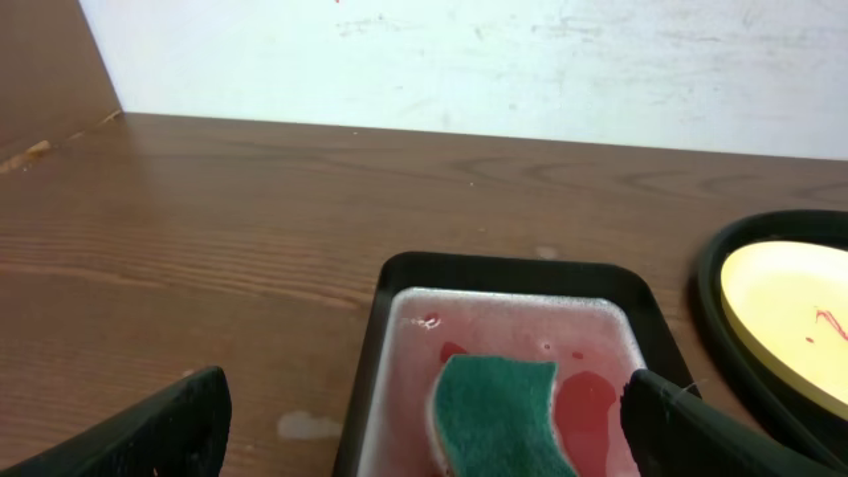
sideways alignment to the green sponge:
1.5 inches to the right
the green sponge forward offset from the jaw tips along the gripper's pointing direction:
3.8 inches
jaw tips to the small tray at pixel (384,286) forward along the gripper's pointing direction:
7.9 inches
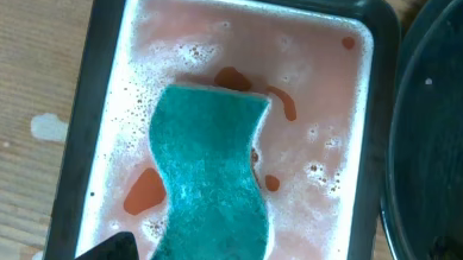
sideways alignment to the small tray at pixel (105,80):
4.5 inches to the left
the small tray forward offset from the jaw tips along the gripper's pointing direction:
6.4 inches
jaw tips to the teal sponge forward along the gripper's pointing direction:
4.8 inches
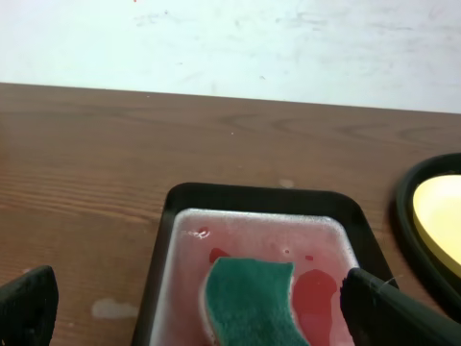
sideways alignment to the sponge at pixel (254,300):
1.6 inches to the right
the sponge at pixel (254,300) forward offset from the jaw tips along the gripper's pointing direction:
3.7 inches
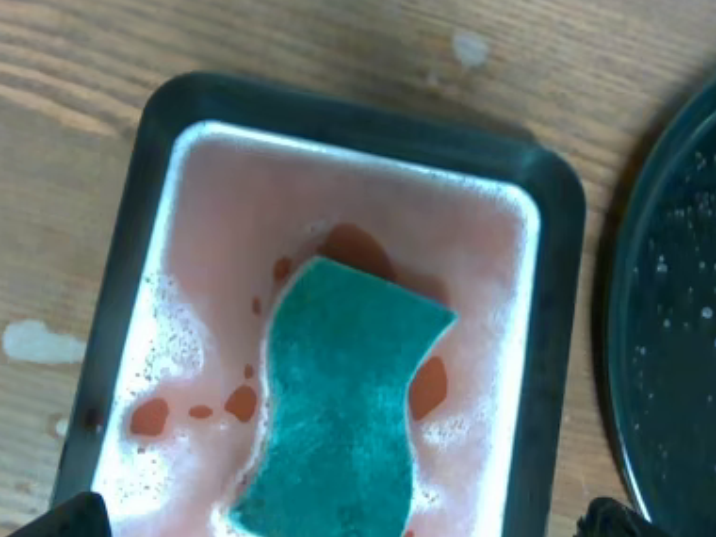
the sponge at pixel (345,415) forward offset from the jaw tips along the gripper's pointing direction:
5.1 inches
